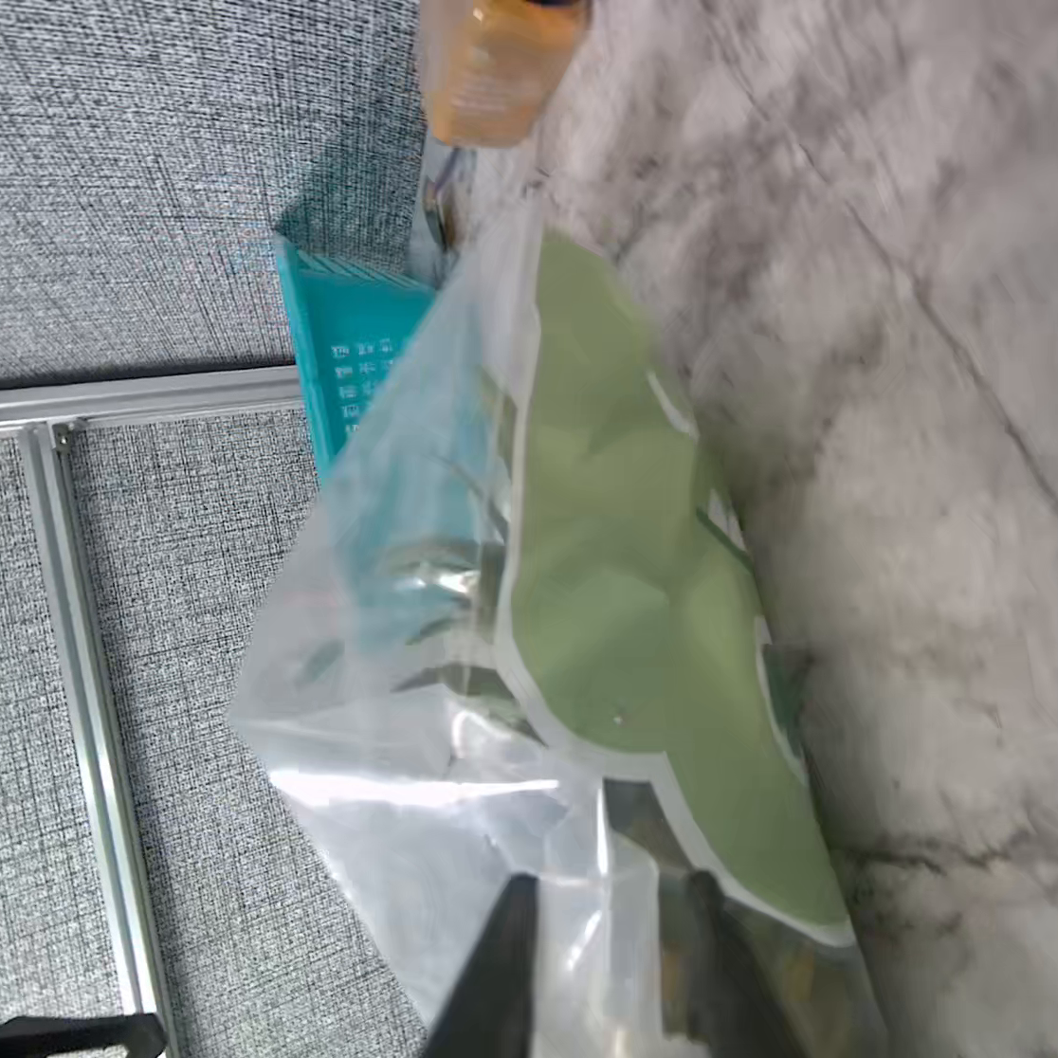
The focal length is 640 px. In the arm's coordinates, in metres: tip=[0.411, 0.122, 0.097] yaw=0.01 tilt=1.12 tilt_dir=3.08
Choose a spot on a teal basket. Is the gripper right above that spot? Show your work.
Teal basket: pixel (357, 310)
Going straight down, the gripper lands at: (997, 742)
Offset right in the picture ≈ -0.346 m
Offset up in the picture ≈ 0.061 m
Picture right, in the arm's axes = (cos(yaw), sin(yaw)) = (cos(0.01), sin(0.01)) = (1.000, 0.010)
Picture up, in the arm's axes = (-sin(yaw), cos(yaw)) = (-0.010, 1.000)
Move = offset right × picture right + offset up × picture up = -0.346 × (1.000, 0.010) + 0.061 × (-0.010, 1.000) = (-0.347, 0.058) m
Target = tip + move = (0.411, 0.122) + (-0.347, 0.058) = (0.064, 0.180) m
Length of the move = √((-0.347)² + 0.058²) = 0.352 m
Lined up (within 0.02 m)? 0.352 ≥ 0.02, so no
